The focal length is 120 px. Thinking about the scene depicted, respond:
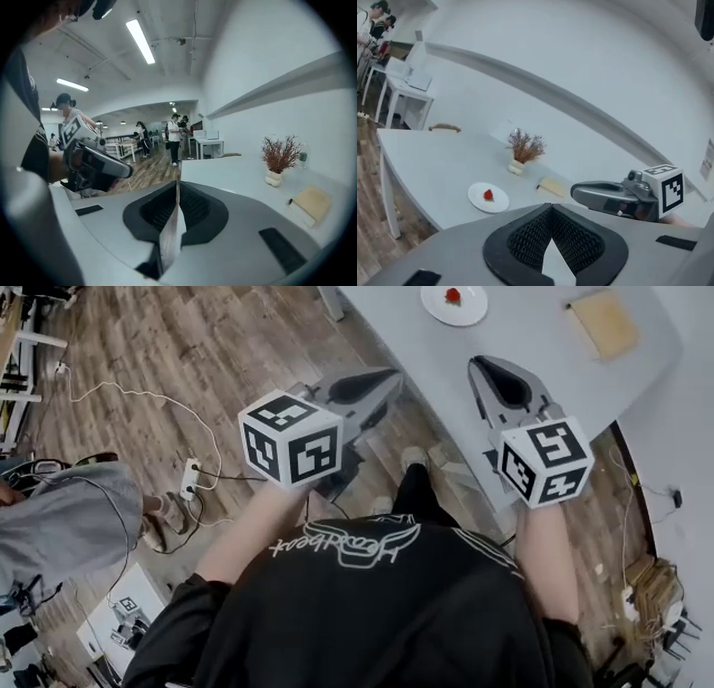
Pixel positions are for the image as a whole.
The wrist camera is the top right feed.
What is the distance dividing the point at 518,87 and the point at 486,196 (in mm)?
1114

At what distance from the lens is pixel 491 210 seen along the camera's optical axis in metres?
0.34

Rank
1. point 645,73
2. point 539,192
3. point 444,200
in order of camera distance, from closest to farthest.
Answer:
1. point 444,200
2. point 539,192
3. point 645,73

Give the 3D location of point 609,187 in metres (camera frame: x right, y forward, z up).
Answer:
(0.144, 0.197, -0.087)

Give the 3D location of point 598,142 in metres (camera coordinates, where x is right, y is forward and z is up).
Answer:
(0.621, 1.069, 0.006)

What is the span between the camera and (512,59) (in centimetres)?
103.9

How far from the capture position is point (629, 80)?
2.787ft

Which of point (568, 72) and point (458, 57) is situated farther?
point (458, 57)

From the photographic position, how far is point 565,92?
3.351ft

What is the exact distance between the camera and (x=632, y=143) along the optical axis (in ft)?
3.30

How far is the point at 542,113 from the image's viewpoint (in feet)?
3.79

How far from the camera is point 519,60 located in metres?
1.03

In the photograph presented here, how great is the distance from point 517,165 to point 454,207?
0.43 m

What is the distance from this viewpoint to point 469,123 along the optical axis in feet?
4.21

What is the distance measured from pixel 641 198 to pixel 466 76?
179.4cm

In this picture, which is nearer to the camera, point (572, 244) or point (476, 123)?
point (572, 244)

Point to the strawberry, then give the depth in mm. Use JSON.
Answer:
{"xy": [489, 195], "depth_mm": 387}

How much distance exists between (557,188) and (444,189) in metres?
0.56
